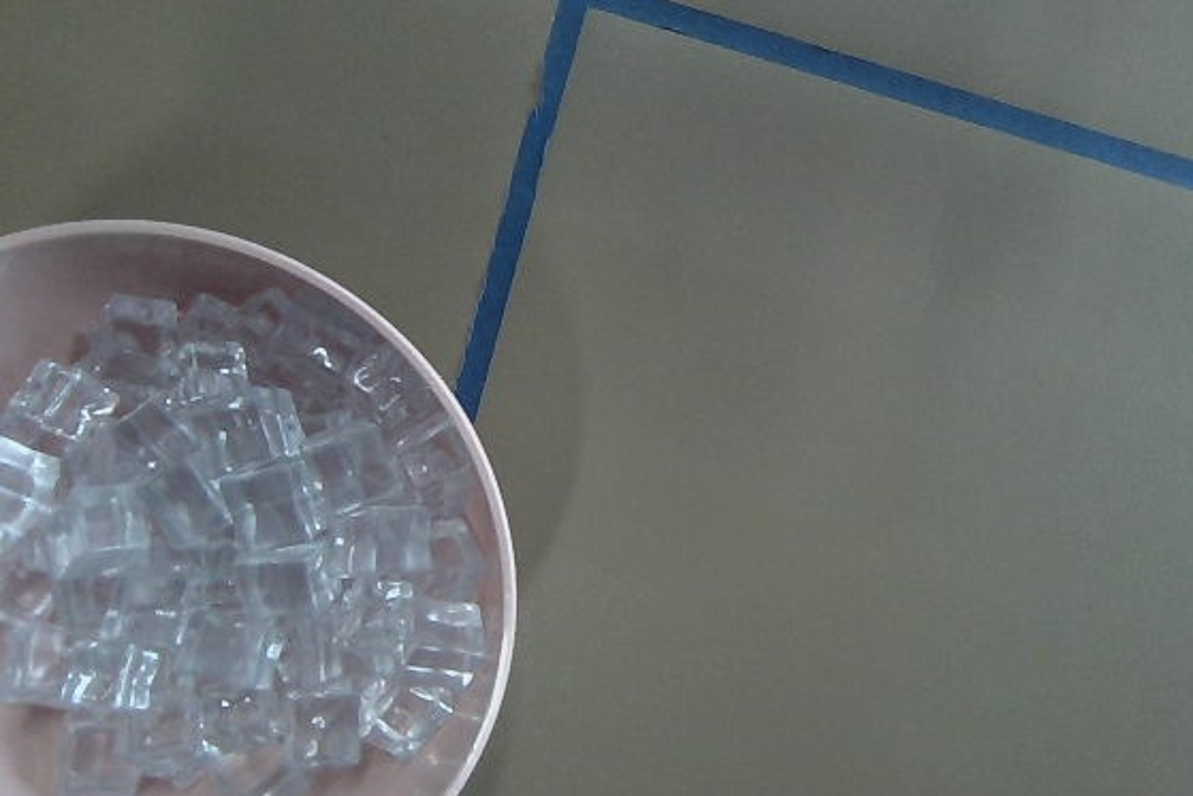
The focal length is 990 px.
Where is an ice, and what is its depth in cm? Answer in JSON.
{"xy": [97, 773], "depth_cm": 31.1}
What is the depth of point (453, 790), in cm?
27.6
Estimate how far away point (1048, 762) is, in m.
0.382
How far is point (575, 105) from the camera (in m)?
0.353
